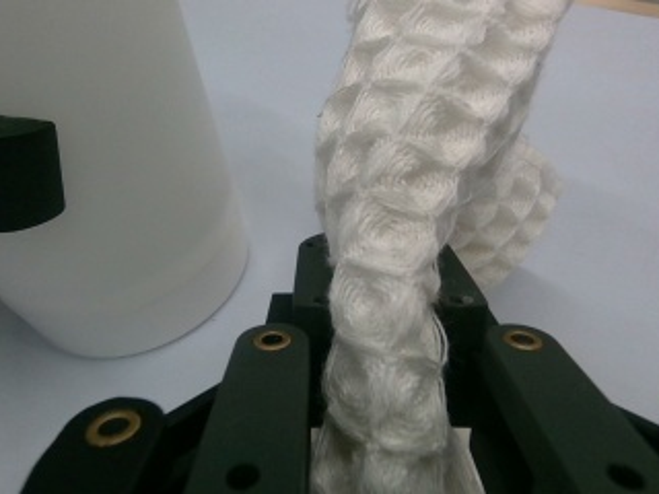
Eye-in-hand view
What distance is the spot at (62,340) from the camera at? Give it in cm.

In camera coordinates, the spot at (62,340) has a depth of 14.9 centimeters.

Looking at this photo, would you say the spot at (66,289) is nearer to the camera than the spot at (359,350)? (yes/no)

no

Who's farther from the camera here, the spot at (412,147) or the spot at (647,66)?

Measured from the camera, the farther of the spot at (412,147) and the spot at (647,66) is the spot at (647,66).

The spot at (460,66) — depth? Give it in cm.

Seen from the camera, the spot at (460,66) lies at a depth of 7.6 centimeters.

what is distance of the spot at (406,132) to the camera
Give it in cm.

Along the camera's viewing axis, the spot at (406,132) is 7.5 centimeters out.

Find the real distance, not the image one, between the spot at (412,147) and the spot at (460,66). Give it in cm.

The real-world distance between the spot at (412,147) and the spot at (460,66) is approximately 1.6 centimeters.

